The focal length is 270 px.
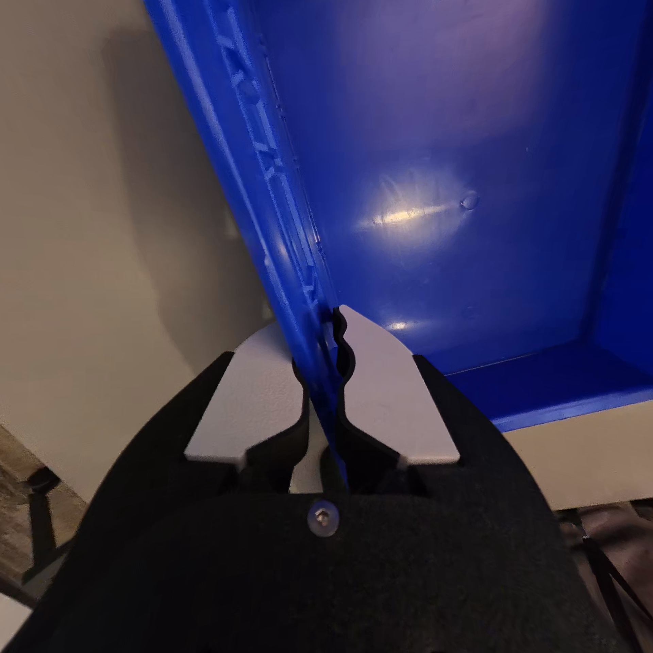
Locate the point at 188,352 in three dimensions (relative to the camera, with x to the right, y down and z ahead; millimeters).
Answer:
(-103, 19, 204)

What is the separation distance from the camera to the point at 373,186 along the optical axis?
155 millimetres

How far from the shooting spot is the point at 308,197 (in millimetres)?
154

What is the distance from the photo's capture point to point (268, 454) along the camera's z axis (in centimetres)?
6.6

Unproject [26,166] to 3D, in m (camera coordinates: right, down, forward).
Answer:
(-0.157, -0.084, 0.143)

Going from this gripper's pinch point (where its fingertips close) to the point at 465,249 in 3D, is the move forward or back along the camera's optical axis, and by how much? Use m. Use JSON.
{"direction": "forward", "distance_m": 0.031}

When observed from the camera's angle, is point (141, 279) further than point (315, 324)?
Yes

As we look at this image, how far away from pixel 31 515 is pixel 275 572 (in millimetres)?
1737

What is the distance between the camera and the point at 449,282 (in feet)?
0.609

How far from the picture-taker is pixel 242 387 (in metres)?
0.081

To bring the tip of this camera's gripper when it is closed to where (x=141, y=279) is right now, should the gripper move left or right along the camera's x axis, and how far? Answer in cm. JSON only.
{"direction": "left", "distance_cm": 11.7}

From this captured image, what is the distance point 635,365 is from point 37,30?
0.379m

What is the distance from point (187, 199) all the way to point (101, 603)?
0.549 feet

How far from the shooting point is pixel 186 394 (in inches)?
3.07

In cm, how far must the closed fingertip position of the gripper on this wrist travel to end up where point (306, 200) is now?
6.5

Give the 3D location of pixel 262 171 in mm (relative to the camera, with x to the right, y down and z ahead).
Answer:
(-20, -49, 86)

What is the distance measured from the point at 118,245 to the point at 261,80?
12.3cm

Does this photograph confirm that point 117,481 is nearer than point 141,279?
Yes

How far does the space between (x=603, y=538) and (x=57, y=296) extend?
621mm

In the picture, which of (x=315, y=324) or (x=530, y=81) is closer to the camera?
(x=315, y=324)

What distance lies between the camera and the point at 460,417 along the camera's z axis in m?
0.073

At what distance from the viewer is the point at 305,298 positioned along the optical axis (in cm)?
10.4

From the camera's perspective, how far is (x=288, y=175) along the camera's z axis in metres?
0.123

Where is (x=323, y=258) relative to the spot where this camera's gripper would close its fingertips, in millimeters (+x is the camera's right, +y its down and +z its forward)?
(-1, -33, 24)

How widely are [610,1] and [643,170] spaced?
85 millimetres

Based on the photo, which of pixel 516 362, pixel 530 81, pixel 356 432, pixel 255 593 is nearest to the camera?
pixel 255 593

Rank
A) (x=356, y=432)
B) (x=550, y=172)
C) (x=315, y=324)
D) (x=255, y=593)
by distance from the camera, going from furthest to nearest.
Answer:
(x=550, y=172), (x=315, y=324), (x=356, y=432), (x=255, y=593)
